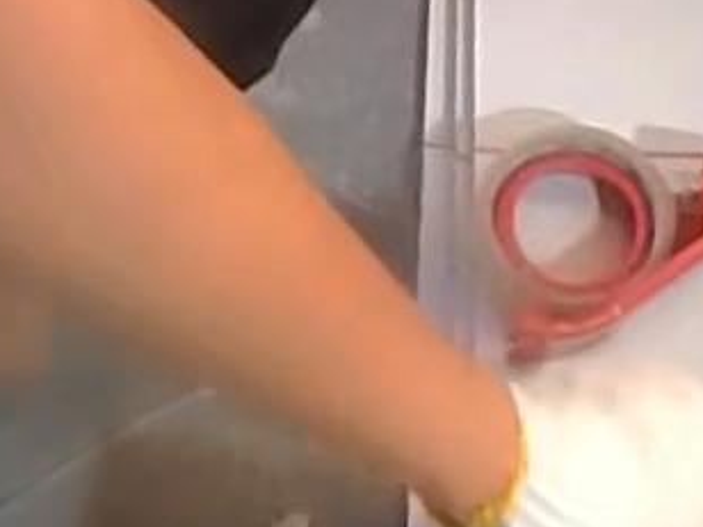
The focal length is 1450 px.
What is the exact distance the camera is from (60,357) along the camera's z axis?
2.189 feet

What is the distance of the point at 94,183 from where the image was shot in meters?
0.32

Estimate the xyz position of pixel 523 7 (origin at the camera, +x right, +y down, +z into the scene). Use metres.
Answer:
(0.088, -0.131, 0.741)

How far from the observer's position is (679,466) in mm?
450

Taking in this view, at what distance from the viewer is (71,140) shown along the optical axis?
12.24 inches

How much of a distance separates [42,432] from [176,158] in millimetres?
386

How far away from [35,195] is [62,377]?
0.36m

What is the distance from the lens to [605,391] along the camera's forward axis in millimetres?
465

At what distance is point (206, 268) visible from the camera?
34.6cm

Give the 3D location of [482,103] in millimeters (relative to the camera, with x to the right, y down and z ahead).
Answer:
(66, -81, 732)

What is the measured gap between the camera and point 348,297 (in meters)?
0.37

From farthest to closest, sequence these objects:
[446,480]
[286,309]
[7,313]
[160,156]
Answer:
[7,313] → [446,480] → [286,309] → [160,156]

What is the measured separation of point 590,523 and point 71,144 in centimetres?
20.9

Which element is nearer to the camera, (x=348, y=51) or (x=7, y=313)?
(x=7, y=313)

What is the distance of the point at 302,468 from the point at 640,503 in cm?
27.8

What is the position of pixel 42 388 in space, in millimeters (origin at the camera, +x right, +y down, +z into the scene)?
(-144, 59, 674)

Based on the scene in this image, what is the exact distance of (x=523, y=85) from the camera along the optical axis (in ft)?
2.39

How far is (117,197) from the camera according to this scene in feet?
1.06

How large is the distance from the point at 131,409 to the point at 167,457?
0.105 ft

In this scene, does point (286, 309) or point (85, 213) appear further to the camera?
point (286, 309)

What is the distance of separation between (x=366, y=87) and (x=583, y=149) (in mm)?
139

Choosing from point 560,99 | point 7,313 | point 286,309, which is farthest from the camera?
point 560,99

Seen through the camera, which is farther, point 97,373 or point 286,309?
point 97,373
